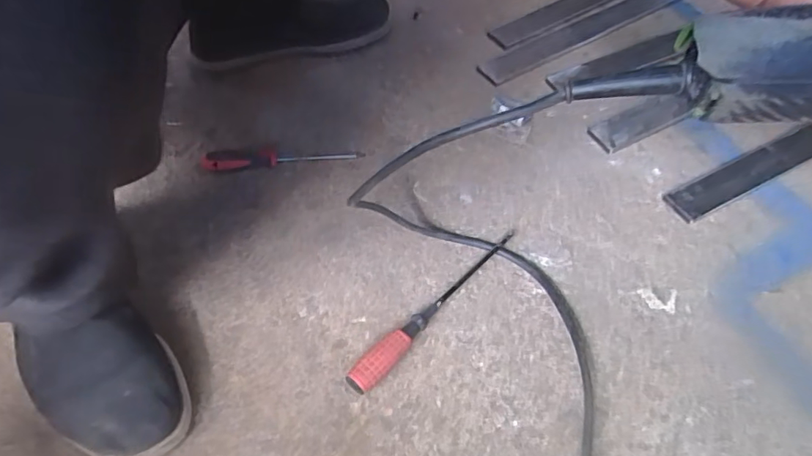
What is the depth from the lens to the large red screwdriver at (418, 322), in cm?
48.3
